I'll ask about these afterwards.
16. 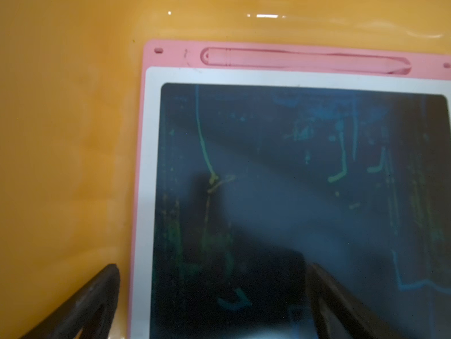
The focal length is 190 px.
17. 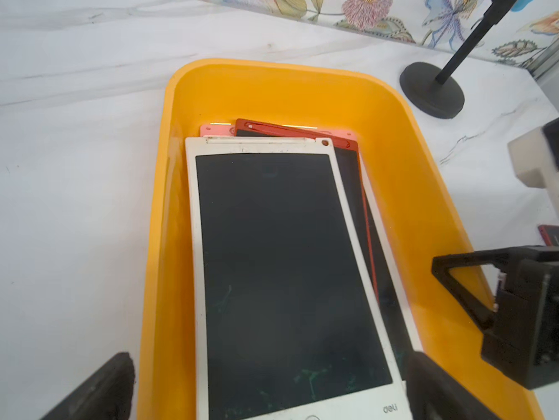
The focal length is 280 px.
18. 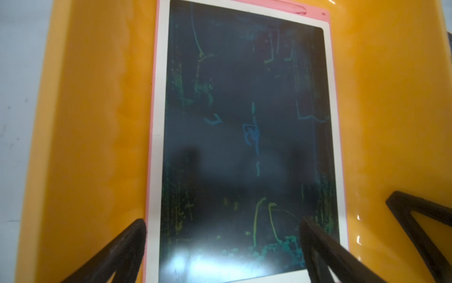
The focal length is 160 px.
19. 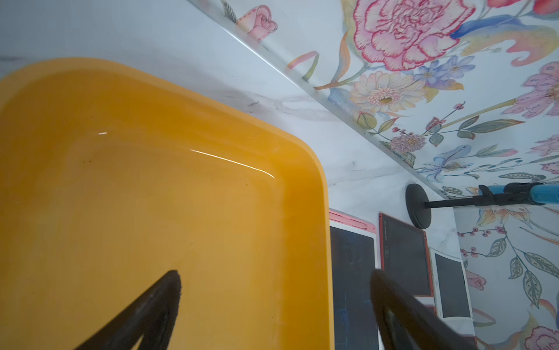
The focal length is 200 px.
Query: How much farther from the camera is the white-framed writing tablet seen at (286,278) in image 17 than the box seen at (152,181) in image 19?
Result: 5.2 cm
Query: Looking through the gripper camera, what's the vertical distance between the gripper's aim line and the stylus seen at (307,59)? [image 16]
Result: up by 8.9 cm
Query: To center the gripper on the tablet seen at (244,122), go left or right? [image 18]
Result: right
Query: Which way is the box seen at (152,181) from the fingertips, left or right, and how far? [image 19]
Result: left by 11.7 cm
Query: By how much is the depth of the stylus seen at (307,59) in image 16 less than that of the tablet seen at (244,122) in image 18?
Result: 3.5 cm
